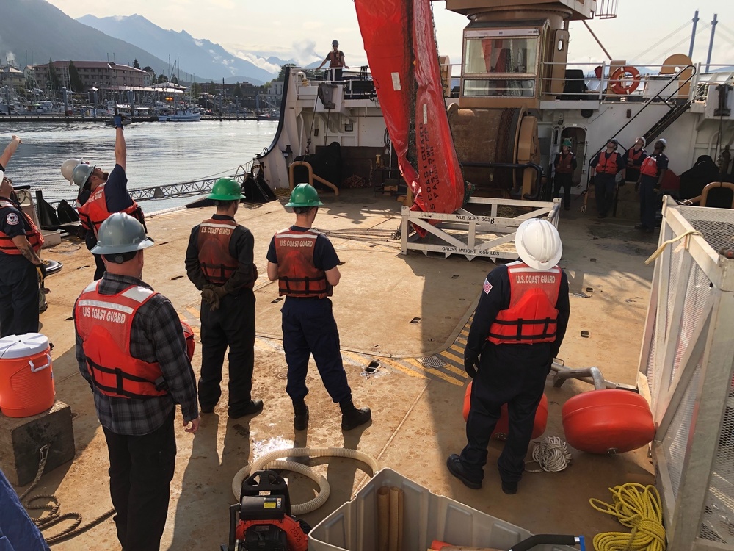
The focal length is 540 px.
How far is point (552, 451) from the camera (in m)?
3.85
